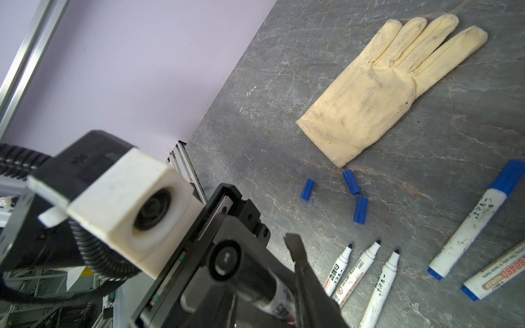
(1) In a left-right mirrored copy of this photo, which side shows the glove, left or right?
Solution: left
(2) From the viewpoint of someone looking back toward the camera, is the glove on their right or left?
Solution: left
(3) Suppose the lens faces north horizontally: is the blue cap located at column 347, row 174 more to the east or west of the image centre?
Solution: east
